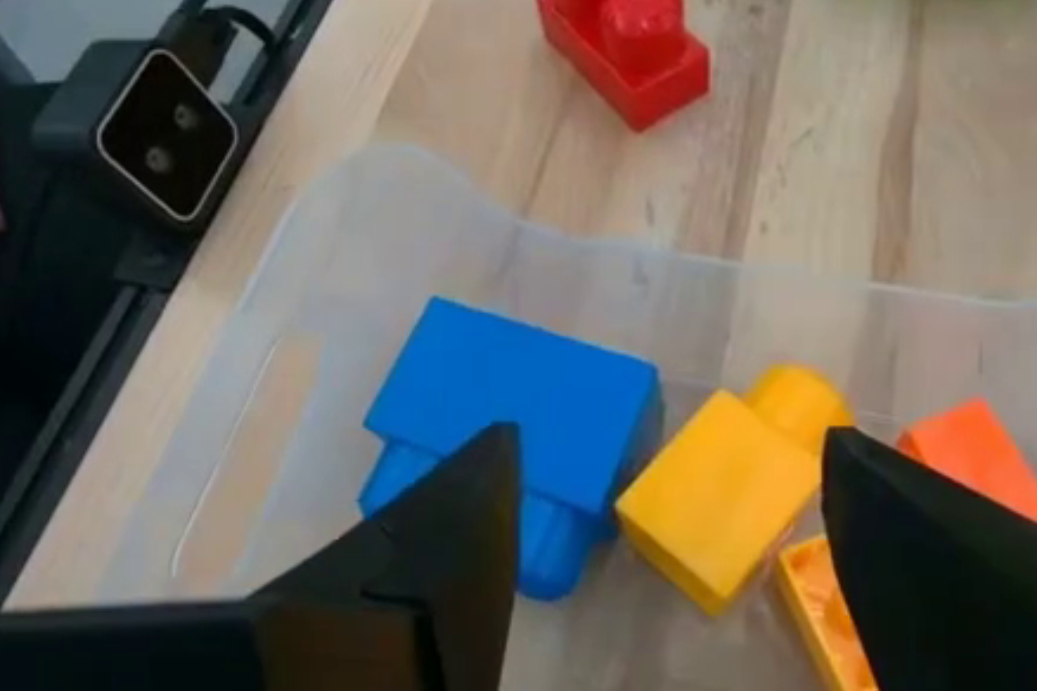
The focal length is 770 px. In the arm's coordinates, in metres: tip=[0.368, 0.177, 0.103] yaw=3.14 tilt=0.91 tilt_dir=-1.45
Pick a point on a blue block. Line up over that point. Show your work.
Blue block: pixel (486, 370)
Going straight down, the gripper lands at: (703, 563)
Gap right in the image ~ -0.050 m
Gap up in the image ~ 0.046 m
Image right, in the arm's axes = (cos(yaw), sin(yaw)) = (cos(3.14), sin(3.14)) = (-1.000, 0.002)
Image up, in the arm's axes = (-sin(yaw), cos(yaw)) = (-0.002, -1.000)
Move = gap right * image right + gap up * image up = -0.050 * (-1.000, 0.002) + 0.046 * (-0.002, -1.000) = (0.050, -0.046) m
New position = tip + move = (0.368, 0.177) + (0.050, -0.046) = (0.418, 0.131) m
Length of the move = sqrt(0.050**2 + (-0.046)**2) = 0.068 m
Lined up already (within 0.02 m)? 0.068 >= 0.02, so no
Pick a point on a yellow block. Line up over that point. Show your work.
Yellow block: pixel (723, 491)
Going straight down, the gripper lands at: (703, 563)
Gap right in the image ~ 0.005 m
Gap up in the image ~ 0.015 m
Image right, in the arm's axes = (cos(yaw), sin(yaw)) = (cos(3.14), sin(3.14)) = (-1.000, 0.002)
Image up, in the arm's axes = (-sin(yaw), cos(yaw)) = (-0.002, -1.000)
Move = gap right * image right + gap up * image up = 0.005 * (-1.000, 0.002) + 0.015 * (-0.002, -1.000) = (-0.005, -0.015) m
New position = tip + move = (0.368, 0.177) + (-0.005, -0.015) = (0.363, 0.162) m
Length of the move = sqrt((-0.005)**2 + (-0.015)**2) = 0.016 m
Lined up already (within 0.02 m)? 0.016 < 0.02, so yes
